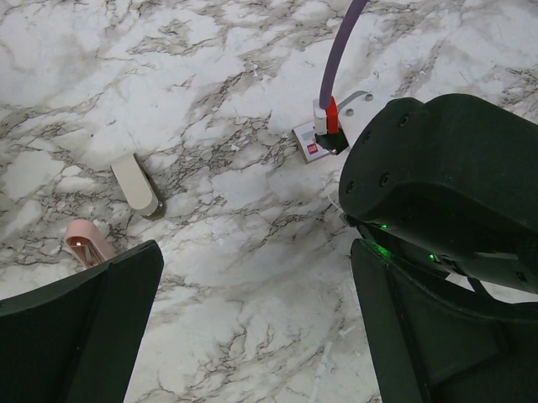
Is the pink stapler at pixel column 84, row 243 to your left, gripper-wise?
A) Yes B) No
A
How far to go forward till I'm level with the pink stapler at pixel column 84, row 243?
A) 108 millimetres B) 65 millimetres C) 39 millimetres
B
